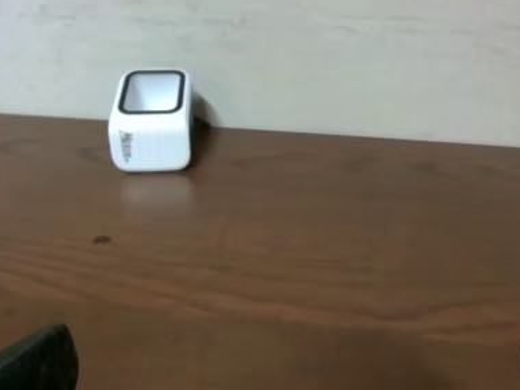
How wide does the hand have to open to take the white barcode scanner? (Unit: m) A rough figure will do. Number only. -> 0.09
